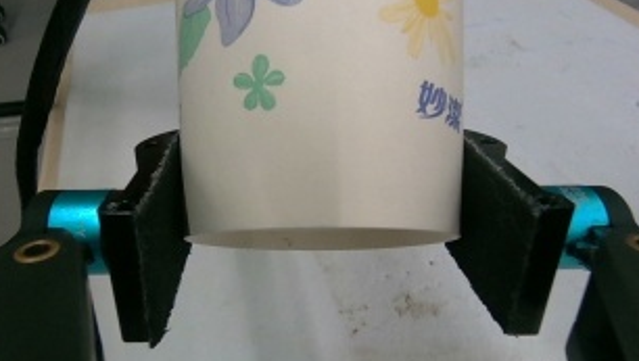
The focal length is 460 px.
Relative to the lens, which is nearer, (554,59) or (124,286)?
(124,286)

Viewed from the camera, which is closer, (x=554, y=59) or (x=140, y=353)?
(x=140, y=353)

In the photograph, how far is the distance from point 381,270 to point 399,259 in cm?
1.3

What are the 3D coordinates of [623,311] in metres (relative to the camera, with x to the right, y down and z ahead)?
(0.041, 0.018, 0.064)

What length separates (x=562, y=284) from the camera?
23.6 cm

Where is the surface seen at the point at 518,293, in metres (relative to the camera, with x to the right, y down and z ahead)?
(0.034, 0.019, 0.080)

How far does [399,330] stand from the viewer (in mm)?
213

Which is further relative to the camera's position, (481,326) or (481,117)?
(481,117)

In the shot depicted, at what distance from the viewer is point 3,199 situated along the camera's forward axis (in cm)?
108.2

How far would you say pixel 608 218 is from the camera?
0.080m

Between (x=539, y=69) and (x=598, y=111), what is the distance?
6.1 centimetres

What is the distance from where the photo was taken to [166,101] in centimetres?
33.6

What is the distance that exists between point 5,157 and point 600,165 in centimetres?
137.5

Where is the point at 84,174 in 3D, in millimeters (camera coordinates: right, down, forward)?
(-150, -4, 277)

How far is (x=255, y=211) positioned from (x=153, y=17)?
0.421 meters

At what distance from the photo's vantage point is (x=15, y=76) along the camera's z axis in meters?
1.454

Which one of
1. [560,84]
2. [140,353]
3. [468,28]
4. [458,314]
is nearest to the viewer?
[140,353]

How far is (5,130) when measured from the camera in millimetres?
1265

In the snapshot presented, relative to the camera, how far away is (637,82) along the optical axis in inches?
14.71

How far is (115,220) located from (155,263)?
0.038 feet

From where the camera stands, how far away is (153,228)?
7.6cm

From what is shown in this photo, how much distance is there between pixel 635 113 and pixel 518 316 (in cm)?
33.1

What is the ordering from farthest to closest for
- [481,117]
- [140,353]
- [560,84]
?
[560,84], [481,117], [140,353]
